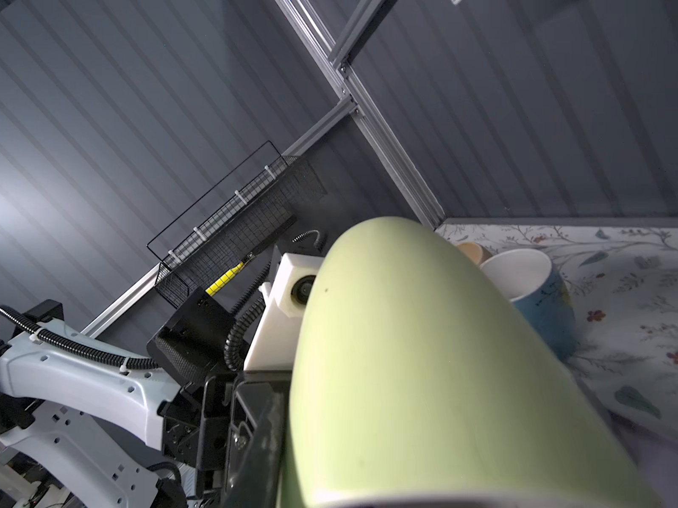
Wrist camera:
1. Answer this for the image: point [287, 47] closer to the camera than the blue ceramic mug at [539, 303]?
no
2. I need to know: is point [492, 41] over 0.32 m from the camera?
yes
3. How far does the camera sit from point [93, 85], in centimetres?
53.2 cm, roughly.
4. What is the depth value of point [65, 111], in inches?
Roughly 20.4 in.
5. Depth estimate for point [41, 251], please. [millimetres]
I'd estimate 532 mm.
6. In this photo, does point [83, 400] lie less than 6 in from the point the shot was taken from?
no
